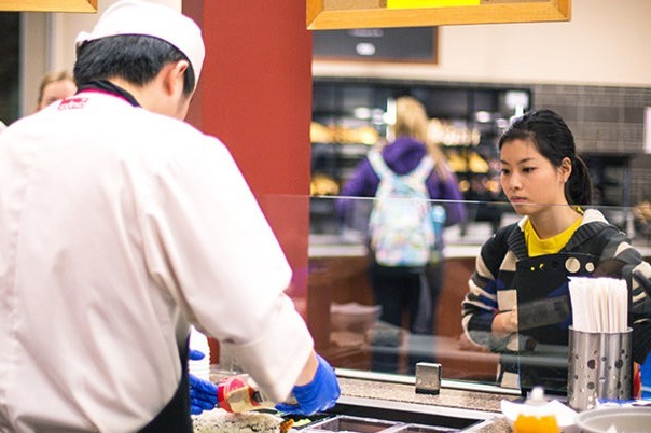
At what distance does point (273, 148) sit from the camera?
3105mm

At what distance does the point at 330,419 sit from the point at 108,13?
1.07 metres

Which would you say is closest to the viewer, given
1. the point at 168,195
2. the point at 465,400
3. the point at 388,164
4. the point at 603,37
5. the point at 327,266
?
the point at 168,195

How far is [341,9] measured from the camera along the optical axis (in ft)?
9.24

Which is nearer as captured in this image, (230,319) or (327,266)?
(230,319)

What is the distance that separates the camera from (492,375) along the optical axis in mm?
2693

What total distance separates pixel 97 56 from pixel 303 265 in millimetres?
1279

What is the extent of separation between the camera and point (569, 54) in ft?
26.7

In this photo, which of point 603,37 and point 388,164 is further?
point 603,37

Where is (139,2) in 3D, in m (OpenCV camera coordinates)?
(-0.35, -0.40, 1.98)

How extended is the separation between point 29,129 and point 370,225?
1736 millimetres

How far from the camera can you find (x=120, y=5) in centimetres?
201

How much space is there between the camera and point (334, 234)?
11.2ft

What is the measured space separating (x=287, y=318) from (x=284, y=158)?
138 cm

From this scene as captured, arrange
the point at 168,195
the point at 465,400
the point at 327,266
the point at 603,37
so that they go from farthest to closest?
the point at 603,37
the point at 327,266
the point at 465,400
the point at 168,195

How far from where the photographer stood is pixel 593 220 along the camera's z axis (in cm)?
253

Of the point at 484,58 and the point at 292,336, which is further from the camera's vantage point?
the point at 484,58

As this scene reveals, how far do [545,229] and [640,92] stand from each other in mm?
6148

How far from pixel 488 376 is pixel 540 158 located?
0.61 m

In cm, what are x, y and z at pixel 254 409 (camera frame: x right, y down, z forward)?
(-16, 45, 240)

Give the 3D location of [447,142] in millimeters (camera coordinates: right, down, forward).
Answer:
(966, -583, 8254)

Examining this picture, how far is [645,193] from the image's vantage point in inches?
333

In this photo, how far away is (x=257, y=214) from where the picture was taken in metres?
1.80
